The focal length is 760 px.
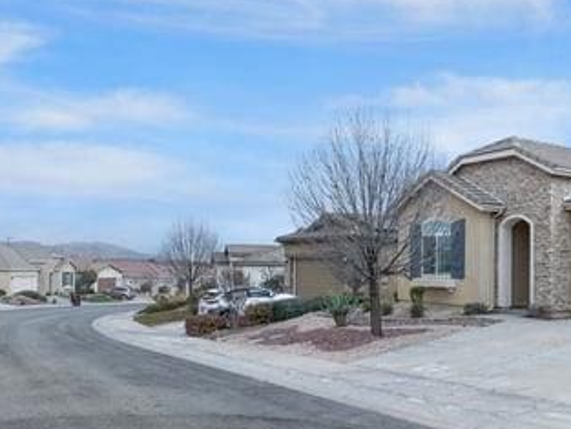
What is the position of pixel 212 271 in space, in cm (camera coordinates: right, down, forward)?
(-545, 438, 5971)

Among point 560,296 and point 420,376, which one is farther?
point 560,296

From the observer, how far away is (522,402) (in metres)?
10.6

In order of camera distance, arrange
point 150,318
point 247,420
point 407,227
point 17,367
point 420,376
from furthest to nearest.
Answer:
1. point 150,318
2. point 407,227
3. point 17,367
4. point 420,376
5. point 247,420

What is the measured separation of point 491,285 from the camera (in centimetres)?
2204

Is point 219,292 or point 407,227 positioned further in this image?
point 219,292

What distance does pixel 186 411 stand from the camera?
10.5 meters

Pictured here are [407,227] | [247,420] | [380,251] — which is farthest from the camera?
[407,227]

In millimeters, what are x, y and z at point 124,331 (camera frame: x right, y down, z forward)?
(-6014, 4477, 29994)

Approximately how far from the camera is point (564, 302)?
20181mm

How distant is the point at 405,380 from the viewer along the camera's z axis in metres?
13.2

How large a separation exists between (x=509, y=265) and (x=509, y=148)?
354 cm

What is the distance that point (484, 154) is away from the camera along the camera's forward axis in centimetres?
2294

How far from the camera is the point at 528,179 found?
21258mm

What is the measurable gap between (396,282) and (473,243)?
380 cm

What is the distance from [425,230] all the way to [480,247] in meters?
1.96

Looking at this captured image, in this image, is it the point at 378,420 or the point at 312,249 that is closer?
the point at 378,420

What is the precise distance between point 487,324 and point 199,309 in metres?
19.1

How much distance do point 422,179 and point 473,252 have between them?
2838 mm

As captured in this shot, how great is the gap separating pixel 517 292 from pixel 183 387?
12827 mm

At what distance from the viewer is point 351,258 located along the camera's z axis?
19436 millimetres

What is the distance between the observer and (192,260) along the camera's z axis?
5494 cm

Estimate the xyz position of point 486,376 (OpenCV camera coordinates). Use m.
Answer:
(3.48, 2.83, 12.84)
